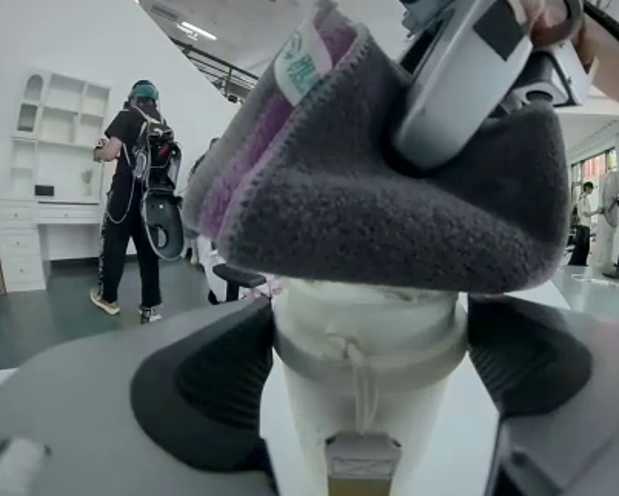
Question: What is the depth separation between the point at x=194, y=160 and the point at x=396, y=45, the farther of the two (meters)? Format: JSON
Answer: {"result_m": 1.49}

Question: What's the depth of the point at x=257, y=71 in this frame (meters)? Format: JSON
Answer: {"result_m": 6.86}

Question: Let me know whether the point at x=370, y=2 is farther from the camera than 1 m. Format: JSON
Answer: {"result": true}

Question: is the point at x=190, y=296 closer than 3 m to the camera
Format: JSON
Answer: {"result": true}

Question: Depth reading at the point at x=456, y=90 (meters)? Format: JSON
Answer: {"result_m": 0.06}

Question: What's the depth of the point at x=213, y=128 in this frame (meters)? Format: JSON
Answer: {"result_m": 3.07}

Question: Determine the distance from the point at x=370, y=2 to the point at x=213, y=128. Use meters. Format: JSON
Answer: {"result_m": 4.86}

